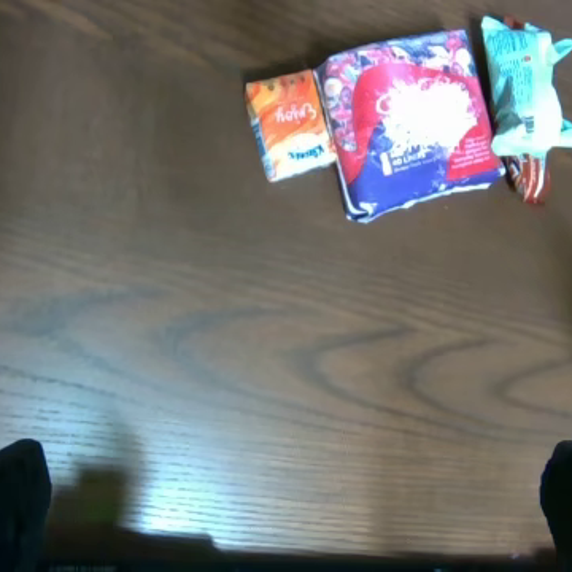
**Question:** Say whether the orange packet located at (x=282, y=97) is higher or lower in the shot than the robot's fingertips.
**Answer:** higher

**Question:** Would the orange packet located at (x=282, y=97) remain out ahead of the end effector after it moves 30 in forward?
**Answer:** no

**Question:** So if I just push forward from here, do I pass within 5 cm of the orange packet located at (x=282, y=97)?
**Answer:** yes

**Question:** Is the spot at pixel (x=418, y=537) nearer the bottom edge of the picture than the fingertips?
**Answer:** yes

